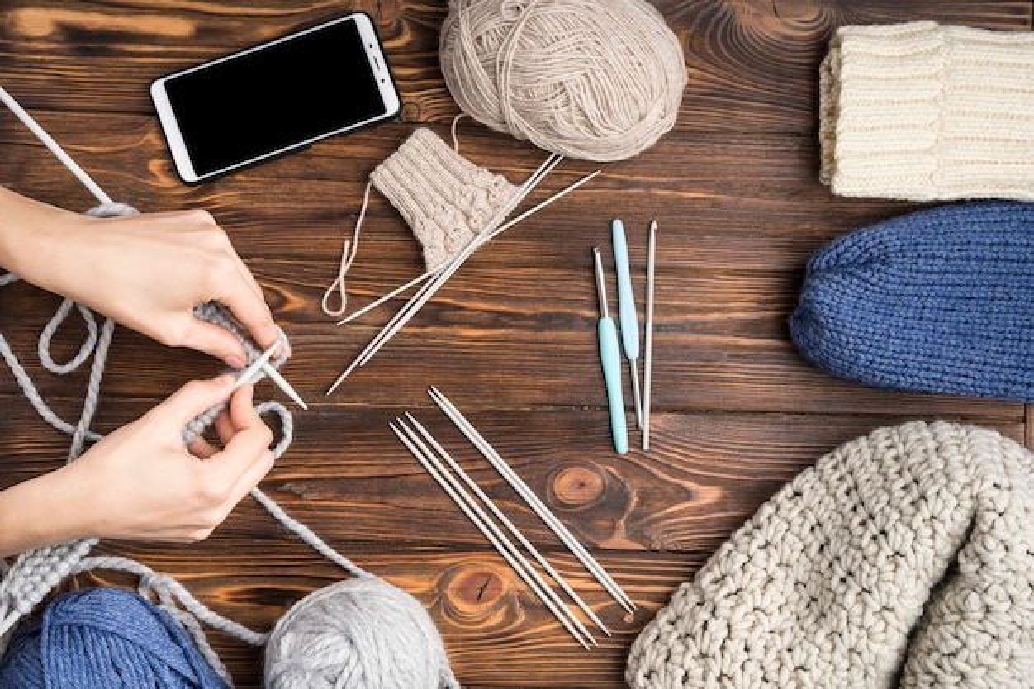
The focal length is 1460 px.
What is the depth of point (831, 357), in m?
0.942
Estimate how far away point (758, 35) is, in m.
0.974
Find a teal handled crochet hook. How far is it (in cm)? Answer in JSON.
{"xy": [626, 313], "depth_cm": 95.7}
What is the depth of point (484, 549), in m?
0.957
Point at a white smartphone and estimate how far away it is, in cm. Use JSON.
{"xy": [276, 98], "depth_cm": 96.0}
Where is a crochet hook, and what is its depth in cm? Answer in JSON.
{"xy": [649, 331], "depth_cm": 95.9}
